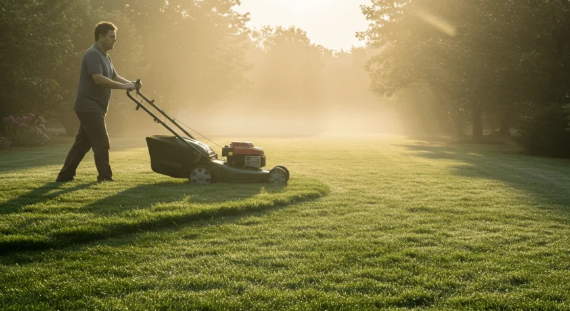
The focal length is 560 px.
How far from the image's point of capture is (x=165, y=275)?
4.50 metres

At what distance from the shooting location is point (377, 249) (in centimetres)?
543

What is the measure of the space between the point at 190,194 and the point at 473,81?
21.8 meters

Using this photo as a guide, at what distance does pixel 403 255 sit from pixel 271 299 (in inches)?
68.4

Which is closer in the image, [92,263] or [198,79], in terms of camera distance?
[92,263]

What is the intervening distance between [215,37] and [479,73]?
33.0m

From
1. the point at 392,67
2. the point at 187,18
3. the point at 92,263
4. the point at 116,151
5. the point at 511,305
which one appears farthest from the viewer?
the point at 187,18

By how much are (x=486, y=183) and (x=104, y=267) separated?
29.5ft

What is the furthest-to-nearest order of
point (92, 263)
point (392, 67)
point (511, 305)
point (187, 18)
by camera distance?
point (187, 18) → point (392, 67) → point (92, 263) → point (511, 305)

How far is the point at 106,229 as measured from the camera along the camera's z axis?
5.92 meters

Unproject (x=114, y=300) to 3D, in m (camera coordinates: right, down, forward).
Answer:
(-1.19, 1.01, 3.88)

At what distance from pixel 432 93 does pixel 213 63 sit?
2084 centimetres

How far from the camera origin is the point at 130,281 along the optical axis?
430 centimetres

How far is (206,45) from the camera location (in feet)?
175

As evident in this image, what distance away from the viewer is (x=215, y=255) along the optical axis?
204 inches

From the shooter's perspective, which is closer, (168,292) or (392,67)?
(168,292)

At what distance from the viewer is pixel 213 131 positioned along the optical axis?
62.0 metres

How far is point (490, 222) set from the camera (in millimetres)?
7087

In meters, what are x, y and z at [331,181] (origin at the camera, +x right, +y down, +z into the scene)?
(0.93, 0.53, 11.32)

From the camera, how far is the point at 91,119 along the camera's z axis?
9.01 m

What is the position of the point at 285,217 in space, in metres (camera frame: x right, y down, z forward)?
(0.00, 0.80, 7.16)

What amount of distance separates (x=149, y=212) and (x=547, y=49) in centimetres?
2397

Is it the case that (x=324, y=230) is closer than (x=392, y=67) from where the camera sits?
Yes
